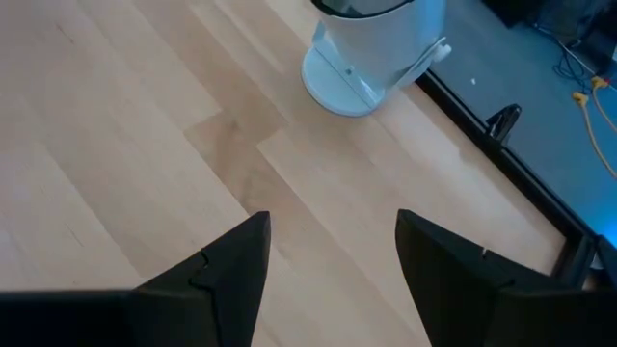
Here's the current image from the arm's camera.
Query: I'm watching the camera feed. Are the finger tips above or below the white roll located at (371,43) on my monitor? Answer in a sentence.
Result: In the photo, the finger tips are below the white roll located at (371,43).
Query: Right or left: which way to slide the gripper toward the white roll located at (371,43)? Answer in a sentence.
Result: With the gripper as reference, the white roll located at (371,43) sits to the right.
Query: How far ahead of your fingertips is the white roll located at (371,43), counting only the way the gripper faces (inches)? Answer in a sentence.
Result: To be level with the white roll located at (371,43), the gripper must still advance 6.9 in.
